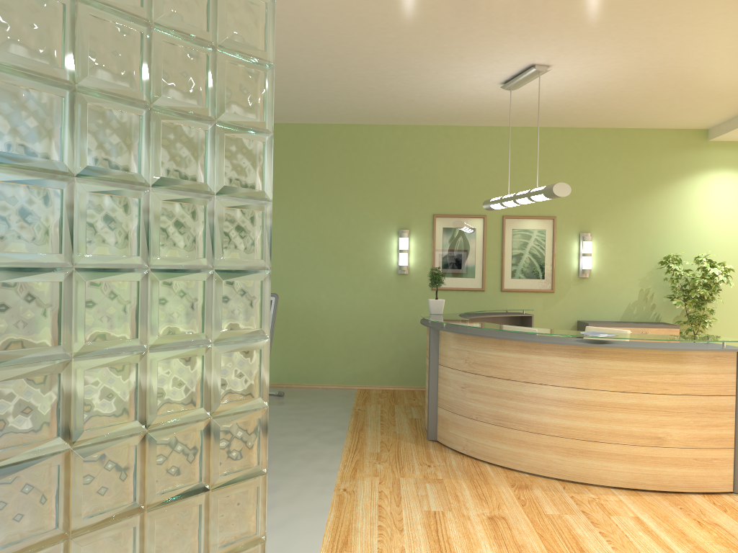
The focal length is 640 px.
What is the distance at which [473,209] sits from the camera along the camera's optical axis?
8.40 m

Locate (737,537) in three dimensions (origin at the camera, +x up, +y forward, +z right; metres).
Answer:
(-1.60, 3.92, 2.26)

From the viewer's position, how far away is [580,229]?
8368mm

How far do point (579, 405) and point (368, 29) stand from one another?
3.35 metres

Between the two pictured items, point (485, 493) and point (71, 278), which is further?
point (485, 493)

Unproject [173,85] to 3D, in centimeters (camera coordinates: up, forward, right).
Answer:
(48, 161, -49)

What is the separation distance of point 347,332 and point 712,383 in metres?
4.71

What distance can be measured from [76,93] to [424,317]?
5.01 meters

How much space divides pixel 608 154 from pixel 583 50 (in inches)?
126

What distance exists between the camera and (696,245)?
27.3 feet

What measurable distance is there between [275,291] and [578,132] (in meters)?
4.49

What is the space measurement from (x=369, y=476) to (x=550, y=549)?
162 centimetres

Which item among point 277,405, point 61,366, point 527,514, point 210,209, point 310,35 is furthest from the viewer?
point 277,405

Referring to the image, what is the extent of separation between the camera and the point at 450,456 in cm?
549

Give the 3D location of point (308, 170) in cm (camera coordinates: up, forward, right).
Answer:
(140, 844, -80)

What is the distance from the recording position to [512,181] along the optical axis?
838 cm

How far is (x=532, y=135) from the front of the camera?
8365 millimetres

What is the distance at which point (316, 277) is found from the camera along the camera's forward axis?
846 centimetres

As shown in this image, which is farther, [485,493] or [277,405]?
[277,405]

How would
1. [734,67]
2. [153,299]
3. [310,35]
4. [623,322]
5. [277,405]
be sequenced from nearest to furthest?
[153,299]
[310,35]
[734,67]
[277,405]
[623,322]

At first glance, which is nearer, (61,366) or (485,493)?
(61,366)

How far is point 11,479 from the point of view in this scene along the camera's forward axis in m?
1.31

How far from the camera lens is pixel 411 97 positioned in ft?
23.2
